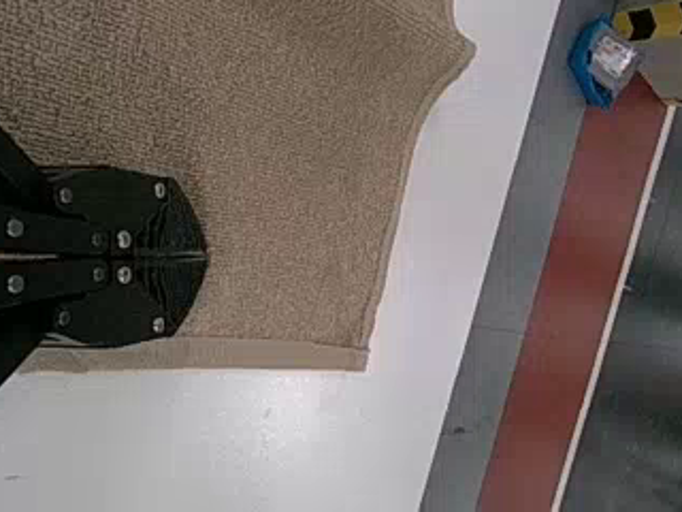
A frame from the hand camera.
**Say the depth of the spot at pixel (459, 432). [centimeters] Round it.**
182 cm

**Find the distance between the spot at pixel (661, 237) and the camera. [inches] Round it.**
109 in

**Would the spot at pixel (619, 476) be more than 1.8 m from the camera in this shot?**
Yes

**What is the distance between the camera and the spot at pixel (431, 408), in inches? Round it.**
15 in

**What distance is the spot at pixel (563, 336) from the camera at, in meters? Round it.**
2.21 m

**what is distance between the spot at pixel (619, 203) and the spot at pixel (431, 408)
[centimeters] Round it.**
237 cm

